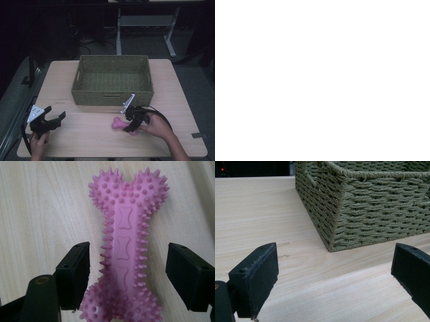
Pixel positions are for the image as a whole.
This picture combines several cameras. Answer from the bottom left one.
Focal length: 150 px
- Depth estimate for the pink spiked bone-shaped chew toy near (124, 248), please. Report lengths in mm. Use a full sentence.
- From the viewpoint of this photo, the pink spiked bone-shaped chew toy near (124, 248) is 98 millimetres away.
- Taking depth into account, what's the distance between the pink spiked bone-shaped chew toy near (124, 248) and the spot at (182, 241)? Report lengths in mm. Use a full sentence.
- The spot at (182, 241) lies at a distance from the pink spiked bone-shaped chew toy near (124, 248) of about 54 millimetres.
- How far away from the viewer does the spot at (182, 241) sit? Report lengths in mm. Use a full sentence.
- The spot at (182, 241) has a depth from the camera of 118 millimetres.
